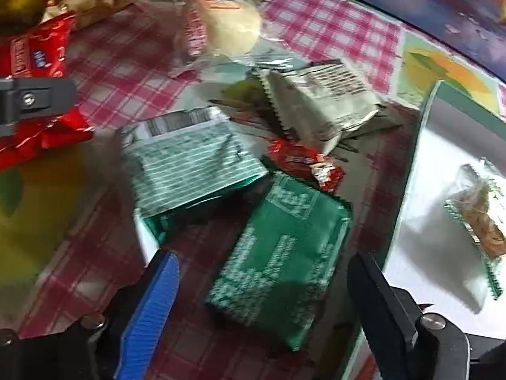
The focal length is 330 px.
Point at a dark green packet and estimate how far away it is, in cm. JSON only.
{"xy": [271, 285], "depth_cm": 12.1}
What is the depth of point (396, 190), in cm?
18.7
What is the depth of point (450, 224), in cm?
17.5
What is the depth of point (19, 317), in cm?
11.5
